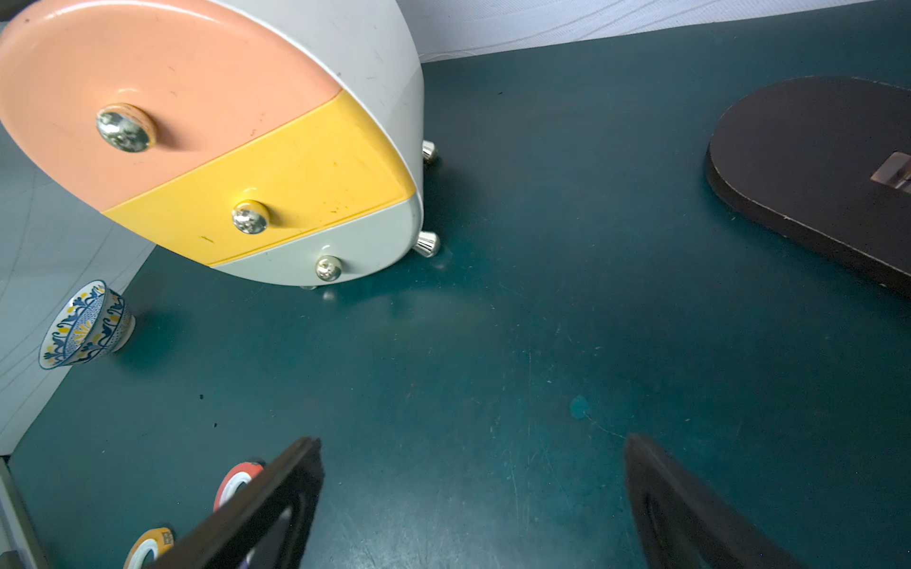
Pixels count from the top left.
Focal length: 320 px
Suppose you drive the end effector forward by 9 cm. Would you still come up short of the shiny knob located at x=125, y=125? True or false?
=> True.
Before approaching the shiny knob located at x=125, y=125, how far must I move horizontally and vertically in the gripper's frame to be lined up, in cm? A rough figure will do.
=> 17 cm to the left, 8 cm up.
